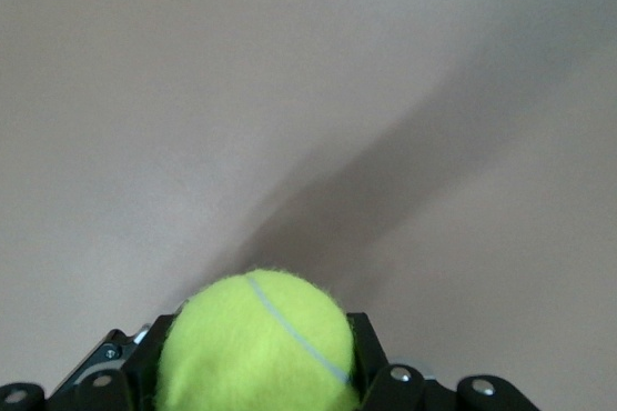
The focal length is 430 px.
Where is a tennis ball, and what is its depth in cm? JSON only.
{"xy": [255, 366], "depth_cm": 11.5}
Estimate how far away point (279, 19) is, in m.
0.365
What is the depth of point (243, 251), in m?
0.432
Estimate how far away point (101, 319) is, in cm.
49.1
